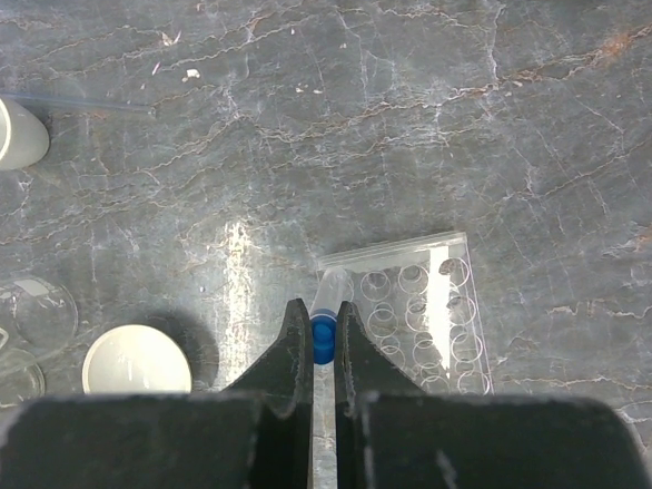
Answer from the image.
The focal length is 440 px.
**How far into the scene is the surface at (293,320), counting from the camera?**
Approximately 12.2 centimeters

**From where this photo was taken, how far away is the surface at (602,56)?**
Approximately 22.5 centimeters

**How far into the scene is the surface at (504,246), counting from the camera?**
Approximately 23.7 centimeters

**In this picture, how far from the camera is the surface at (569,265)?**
Approximately 23.2 centimeters

